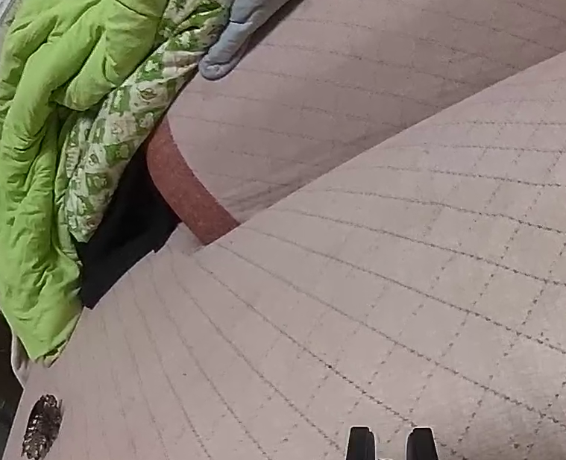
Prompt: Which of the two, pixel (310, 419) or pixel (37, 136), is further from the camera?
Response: pixel (37, 136)

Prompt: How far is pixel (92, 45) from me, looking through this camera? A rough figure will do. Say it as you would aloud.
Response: sixty centimetres

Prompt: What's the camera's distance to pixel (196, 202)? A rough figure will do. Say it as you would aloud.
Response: sixty centimetres

